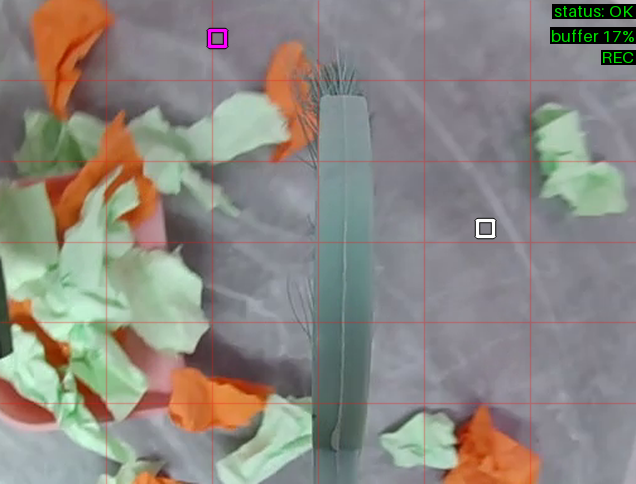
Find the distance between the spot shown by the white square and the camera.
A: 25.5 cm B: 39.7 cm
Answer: B
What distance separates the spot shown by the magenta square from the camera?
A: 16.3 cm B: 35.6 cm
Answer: B
